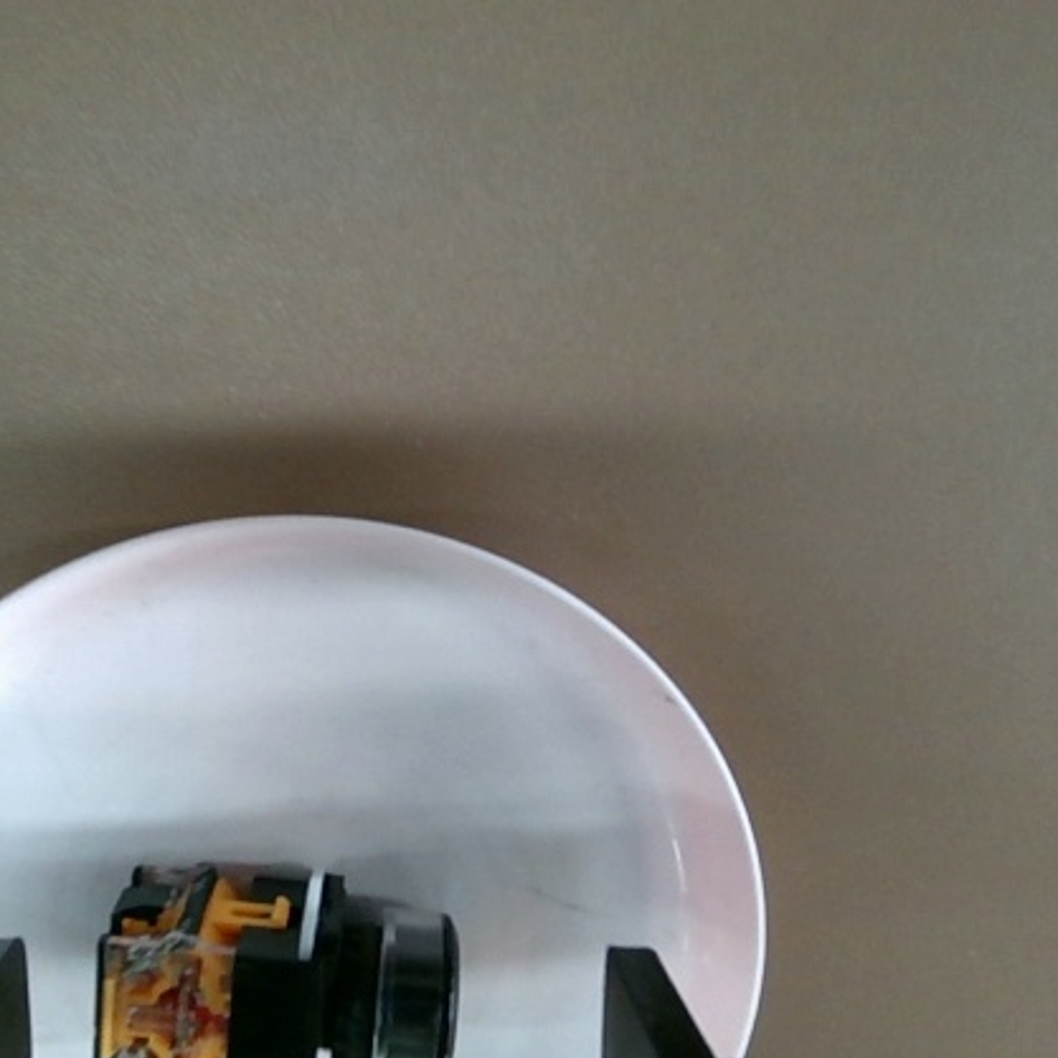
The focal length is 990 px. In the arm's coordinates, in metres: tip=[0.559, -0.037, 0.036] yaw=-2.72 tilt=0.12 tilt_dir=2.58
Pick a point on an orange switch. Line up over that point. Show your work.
Orange switch: at (277, 980)
Where the gripper would land: (323, 886)
Gap right in the image ≈ -0.009 m
Gap up in the image ≈ -0.009 m
Image right, in the arm's axes = (cos(yaw), sin(yaw)) = (cos(-2.72), sin(-2.72)) = (-0.912, -0.409)
Image up, in the arm's axes = (-sin(yaw), cos(yaw)) = (0.409, -0.912)
Move = gap right × image right + gap up × image up = -0.009 × (-0.912, -0.409) + (-0.009) × (0.409, -0.912) = (0.005, 0.012) m
Goal = tip + move = (0.559, -0.037) + (0.005, 0.012) = (0.564, -0.025) m
Length of the move = √(0.005² + 0.012²) = 0.013 m
Lined up to begin with (within 0.02 m)? 0.013 < 0.02, so yes
